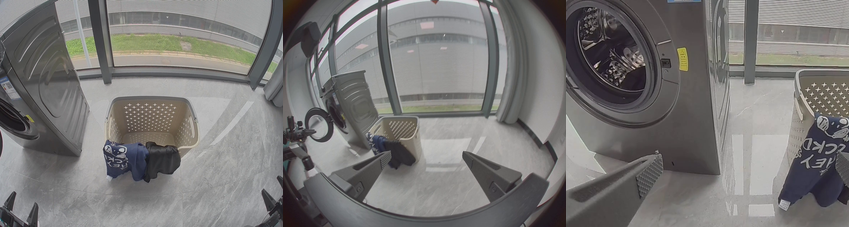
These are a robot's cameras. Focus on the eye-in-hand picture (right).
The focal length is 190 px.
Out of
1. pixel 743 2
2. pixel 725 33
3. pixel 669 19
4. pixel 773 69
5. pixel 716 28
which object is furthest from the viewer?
pixel 773 69

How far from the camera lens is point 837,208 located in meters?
0.529

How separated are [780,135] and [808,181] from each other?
1.156 feet

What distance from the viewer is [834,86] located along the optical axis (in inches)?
22.42

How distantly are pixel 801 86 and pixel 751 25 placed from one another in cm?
49.4

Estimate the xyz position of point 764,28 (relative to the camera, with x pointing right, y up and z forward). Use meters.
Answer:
(0.340, 0.519, 1.028)

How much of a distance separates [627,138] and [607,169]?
23.7cm

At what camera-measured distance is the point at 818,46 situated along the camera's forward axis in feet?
3.392

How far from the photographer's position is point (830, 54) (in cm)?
105.6

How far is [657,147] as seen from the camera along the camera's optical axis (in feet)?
2.085

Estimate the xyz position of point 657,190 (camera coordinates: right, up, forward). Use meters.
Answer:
(-0.183, -0.282, 0.689)

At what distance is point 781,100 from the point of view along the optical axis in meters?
0.982

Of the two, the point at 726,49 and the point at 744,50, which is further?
the point at 744,50

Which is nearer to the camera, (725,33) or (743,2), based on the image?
(725,33)

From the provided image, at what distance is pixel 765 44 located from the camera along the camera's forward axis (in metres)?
1.100

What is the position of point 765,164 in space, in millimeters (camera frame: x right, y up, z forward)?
(216, -207, 715)

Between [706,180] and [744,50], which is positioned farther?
[744,50]

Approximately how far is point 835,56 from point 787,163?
2.918 feet

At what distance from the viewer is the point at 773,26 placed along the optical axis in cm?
100.6

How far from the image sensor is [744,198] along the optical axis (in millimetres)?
633

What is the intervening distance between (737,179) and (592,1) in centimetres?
69.7

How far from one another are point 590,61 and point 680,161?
1.497ft

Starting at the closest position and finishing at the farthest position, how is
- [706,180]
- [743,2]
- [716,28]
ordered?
[716,28] → [706,180] → [743,2]
